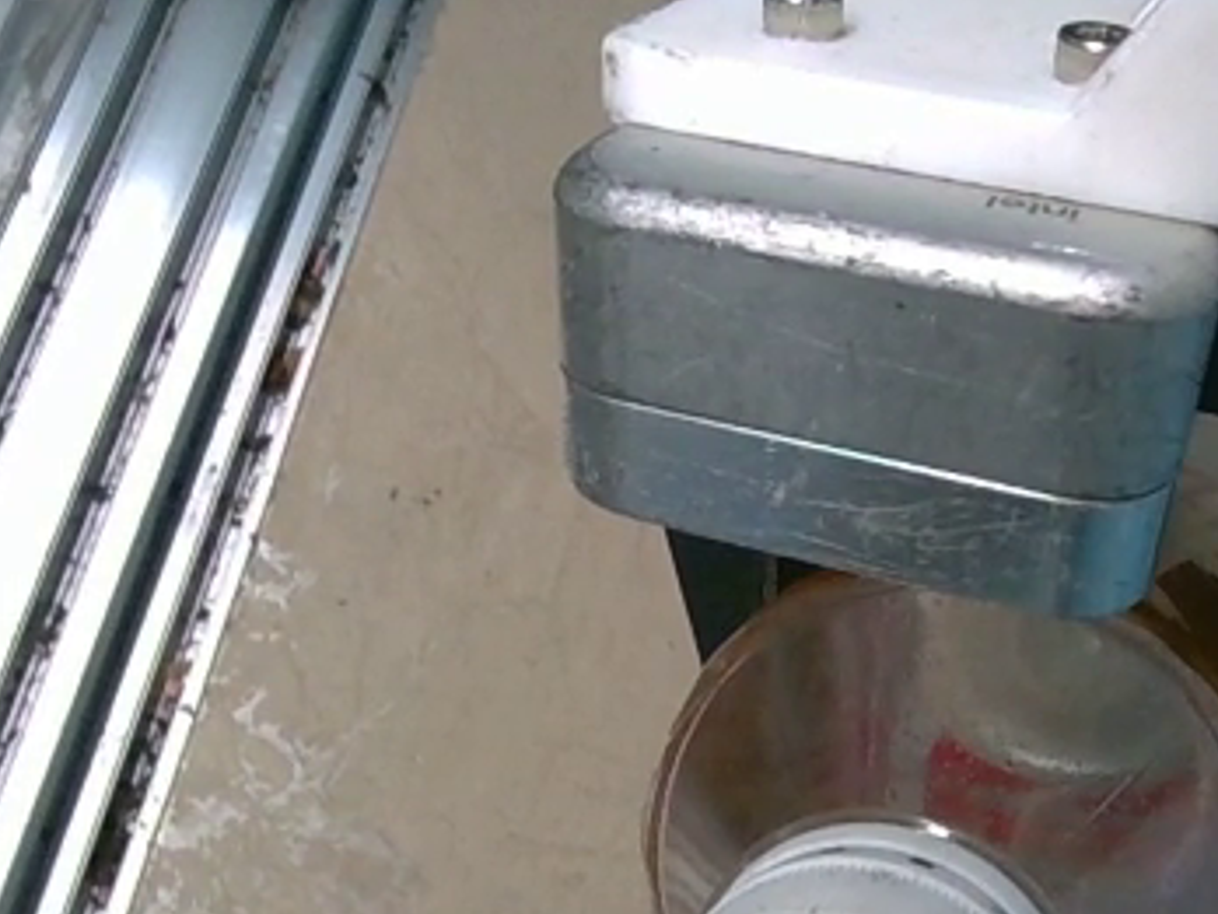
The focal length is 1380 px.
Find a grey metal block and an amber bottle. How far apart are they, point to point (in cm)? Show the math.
Grey metal block: pixel (890, 397), depth: about 8.1 cm
Amber bottle: pixel (967, 782), depth: about 12.7 cm
Gap in the image plane: about 3.1 cm
Depth gap = 12.7 - 8.1 = 4.6 cm
Total distance = sqrt(gap in the image plane^2 + depth gap^2) = sqrt(3.1^2 + 4.6^2) = 5.5 cm
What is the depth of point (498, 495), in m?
0.39
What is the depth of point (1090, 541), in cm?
8.3
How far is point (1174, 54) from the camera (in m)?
0.08
